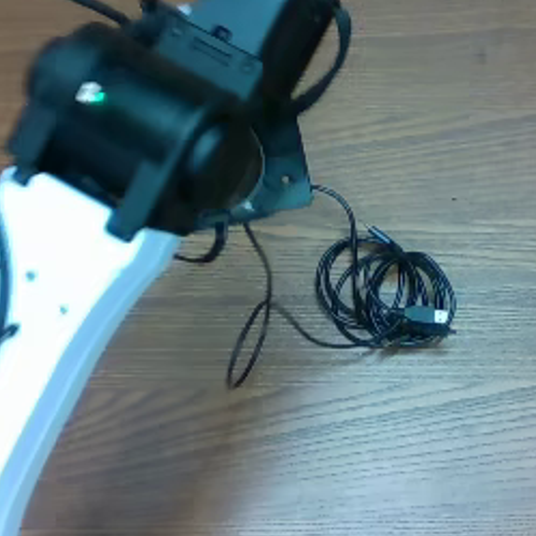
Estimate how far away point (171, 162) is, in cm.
36.8
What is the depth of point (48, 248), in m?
0.38
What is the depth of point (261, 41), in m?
0.43
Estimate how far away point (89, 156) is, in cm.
37.4
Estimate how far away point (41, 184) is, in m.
0.38
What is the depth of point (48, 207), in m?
0.38
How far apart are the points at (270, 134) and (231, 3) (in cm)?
13.1
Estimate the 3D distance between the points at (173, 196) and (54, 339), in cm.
7.1
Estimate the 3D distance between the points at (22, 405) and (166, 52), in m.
0.16
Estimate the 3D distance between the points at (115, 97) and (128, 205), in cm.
4.2
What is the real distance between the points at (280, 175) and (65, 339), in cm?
20.5
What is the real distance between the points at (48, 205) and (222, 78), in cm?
9.9
